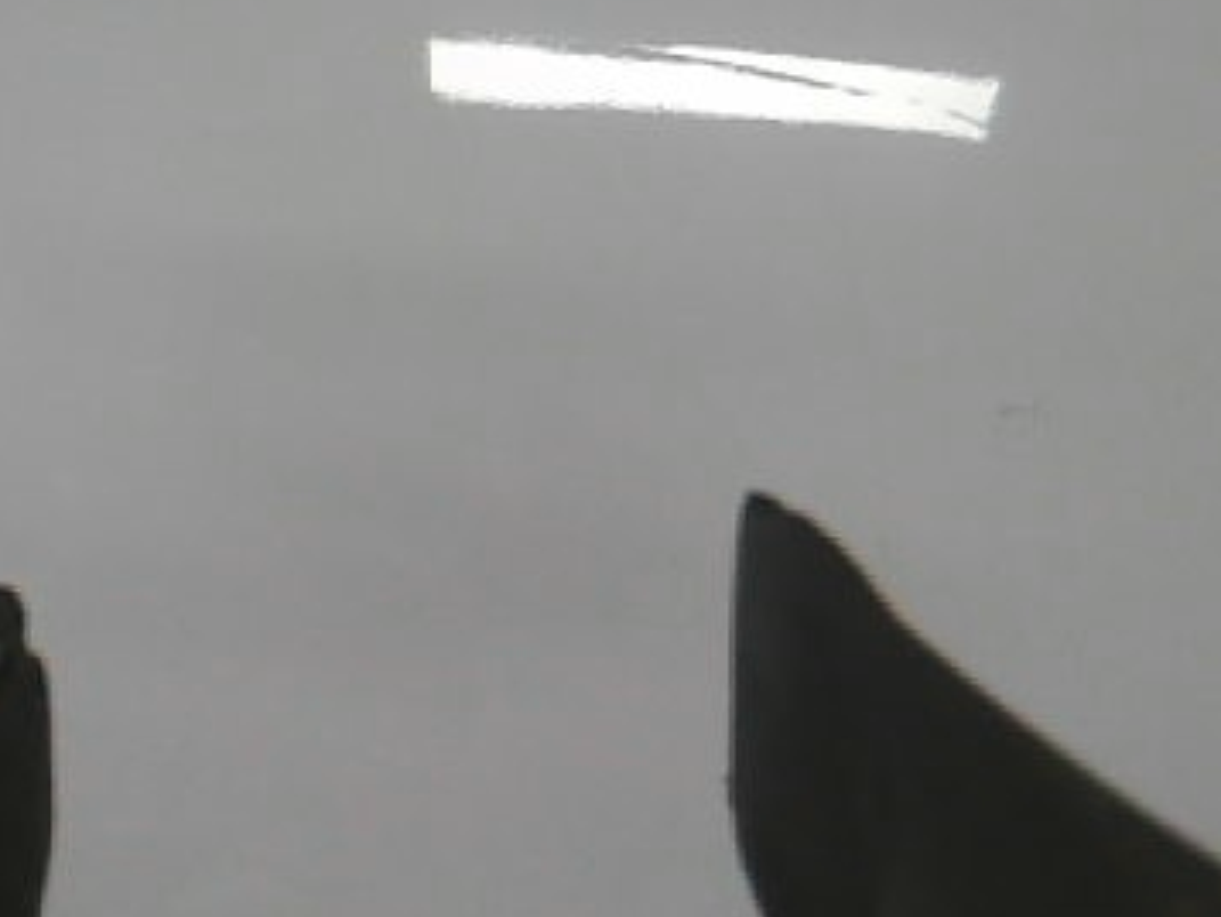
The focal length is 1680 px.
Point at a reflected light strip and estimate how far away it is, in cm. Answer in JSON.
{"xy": [713, 87], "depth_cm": 39.1}
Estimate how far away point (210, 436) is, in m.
0.41
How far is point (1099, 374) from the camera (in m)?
0.38
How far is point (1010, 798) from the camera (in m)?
0.08
